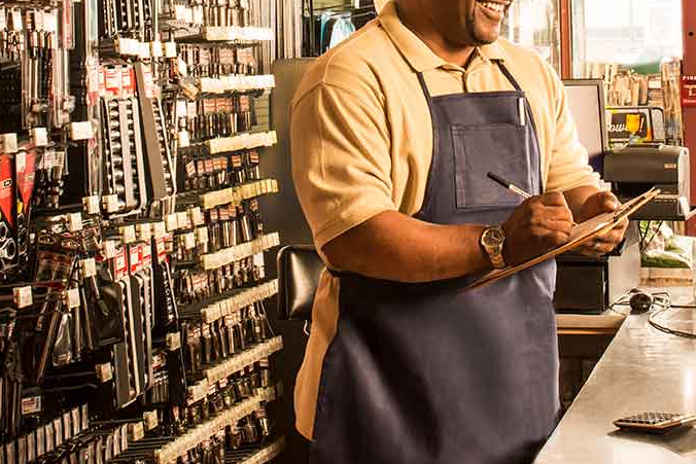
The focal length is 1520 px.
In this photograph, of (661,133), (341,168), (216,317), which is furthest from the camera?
(661,133)

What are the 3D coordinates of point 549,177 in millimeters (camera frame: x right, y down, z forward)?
(432, -117, 3258)

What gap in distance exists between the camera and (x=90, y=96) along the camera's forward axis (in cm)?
371

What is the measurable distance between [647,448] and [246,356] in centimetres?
238

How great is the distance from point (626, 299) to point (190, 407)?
137 cm

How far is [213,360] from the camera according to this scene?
4.64 m

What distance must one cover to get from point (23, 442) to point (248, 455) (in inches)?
60.8

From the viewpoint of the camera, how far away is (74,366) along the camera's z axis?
12.4ft

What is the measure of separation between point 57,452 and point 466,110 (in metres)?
1.45

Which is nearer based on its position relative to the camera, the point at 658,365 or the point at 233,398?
the point at 658,365

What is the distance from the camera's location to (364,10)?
6.08 m

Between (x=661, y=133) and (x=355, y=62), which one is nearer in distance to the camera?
(x=355, y=62)

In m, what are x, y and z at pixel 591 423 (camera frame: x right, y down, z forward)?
(0.45, 0.35, 2.79)

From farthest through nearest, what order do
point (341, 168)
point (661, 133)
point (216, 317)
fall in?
point (661, 133) → point (216, 317) → point (341, 168)

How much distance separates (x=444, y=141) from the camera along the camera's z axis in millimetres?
2907

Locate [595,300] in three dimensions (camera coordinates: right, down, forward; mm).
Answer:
(719, 200, 4417)

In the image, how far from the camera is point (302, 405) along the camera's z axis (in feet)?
9.71

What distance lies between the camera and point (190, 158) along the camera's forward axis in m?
4.46

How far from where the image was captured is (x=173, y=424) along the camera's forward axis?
4313 millimetres

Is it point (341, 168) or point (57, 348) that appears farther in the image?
point (57, 348)

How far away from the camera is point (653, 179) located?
202 inches

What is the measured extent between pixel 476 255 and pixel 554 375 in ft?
1.44

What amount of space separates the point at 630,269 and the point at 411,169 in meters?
2.12
